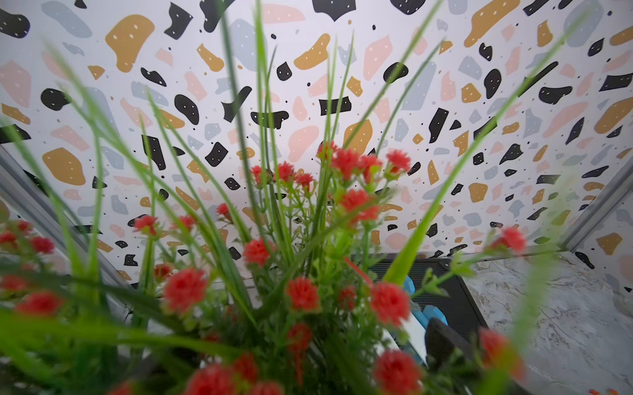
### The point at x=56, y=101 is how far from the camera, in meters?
around 0.320 m

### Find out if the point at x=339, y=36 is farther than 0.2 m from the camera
yes

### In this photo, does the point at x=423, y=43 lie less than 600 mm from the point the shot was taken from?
yes

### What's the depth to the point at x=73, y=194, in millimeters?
around 403 mm

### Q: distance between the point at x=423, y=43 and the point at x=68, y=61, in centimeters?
around 49.4 cm

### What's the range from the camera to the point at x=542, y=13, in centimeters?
around 31.2 cm

